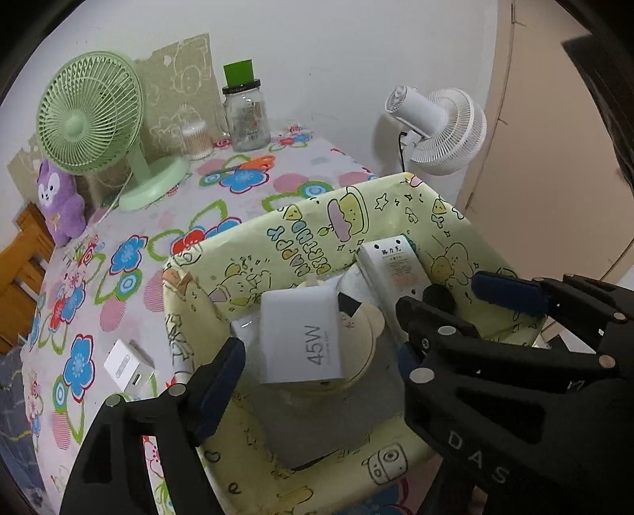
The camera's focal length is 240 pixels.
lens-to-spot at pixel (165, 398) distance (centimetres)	6.6
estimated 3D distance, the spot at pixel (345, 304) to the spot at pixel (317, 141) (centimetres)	38.8
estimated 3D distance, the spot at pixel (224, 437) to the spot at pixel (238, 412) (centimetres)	3.1
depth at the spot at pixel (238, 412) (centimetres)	11.8
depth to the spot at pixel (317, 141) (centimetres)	42.9
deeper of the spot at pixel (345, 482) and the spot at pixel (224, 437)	spot at pixel (224, 437)
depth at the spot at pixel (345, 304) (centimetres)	16.7
